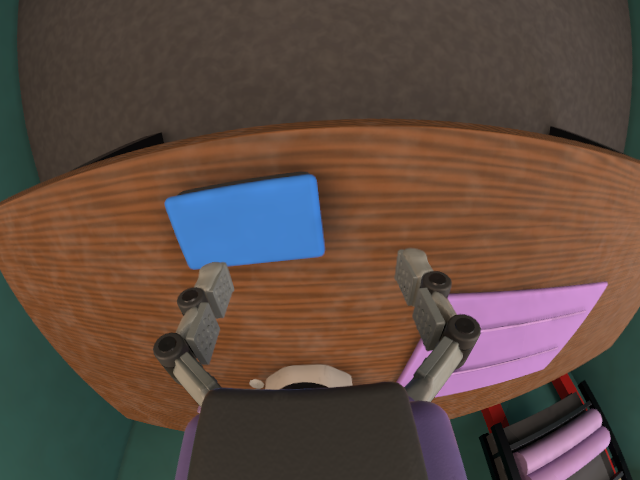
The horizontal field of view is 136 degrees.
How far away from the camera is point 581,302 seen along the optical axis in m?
0.354

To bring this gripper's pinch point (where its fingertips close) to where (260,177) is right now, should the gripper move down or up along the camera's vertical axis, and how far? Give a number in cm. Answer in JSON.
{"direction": "up", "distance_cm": 6.7}

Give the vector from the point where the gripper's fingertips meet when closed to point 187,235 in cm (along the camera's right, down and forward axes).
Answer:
(-11.4, -1.8, 9.1)

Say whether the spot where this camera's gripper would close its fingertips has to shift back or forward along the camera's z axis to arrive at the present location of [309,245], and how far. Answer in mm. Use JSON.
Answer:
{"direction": "forward", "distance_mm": 101}

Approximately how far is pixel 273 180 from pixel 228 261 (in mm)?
87

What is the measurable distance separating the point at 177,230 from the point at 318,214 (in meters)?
0.126

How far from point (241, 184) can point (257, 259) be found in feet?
0.226

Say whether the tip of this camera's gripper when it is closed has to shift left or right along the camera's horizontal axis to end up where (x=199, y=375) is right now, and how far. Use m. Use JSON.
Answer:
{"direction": "left", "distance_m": 0.034}

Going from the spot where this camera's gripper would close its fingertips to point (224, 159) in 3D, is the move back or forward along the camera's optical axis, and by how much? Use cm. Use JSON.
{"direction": "forward", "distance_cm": 9.1}

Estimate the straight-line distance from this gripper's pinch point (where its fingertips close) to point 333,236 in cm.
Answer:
13.9

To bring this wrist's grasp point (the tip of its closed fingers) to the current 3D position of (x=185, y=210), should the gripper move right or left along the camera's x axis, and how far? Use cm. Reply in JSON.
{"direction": "left", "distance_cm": 11.0}

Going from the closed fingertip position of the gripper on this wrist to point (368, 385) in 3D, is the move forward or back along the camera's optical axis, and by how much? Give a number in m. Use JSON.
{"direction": "back", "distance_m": 0.094}

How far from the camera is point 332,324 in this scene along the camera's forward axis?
1.095 ft

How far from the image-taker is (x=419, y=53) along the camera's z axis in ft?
2.463

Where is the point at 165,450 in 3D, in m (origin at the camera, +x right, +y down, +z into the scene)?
(-1.042, 1.420, 1.218)

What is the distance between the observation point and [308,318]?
0.326 m

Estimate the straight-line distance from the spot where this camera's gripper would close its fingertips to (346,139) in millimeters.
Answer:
135

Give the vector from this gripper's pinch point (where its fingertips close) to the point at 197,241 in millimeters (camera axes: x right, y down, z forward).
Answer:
(-105, -13, 94)

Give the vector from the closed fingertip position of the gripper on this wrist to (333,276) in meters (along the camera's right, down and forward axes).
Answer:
(0.018, 0.025, 0.163)

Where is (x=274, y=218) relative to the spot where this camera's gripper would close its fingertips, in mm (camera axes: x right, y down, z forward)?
(-33, -32, 86)
